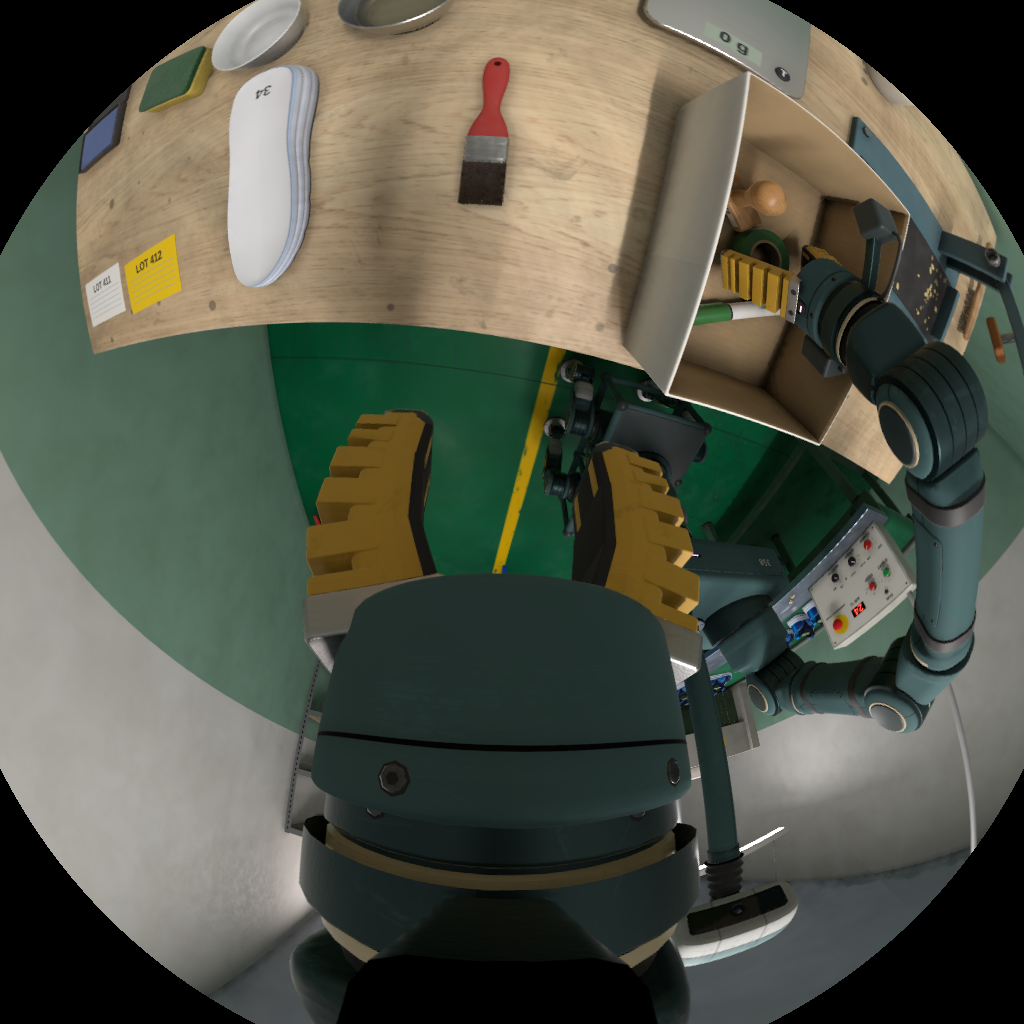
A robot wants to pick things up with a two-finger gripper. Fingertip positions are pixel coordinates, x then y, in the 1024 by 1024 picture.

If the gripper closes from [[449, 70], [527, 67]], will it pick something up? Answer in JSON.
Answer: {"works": false, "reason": "off_balance"}

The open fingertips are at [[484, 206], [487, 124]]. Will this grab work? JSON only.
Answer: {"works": false, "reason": "finger_hits_object"}

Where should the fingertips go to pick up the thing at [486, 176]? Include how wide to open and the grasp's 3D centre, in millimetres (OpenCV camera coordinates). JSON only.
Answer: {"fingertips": [[453, 127], [523, 128]], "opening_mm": 57, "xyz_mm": [-19, -311, 152]}

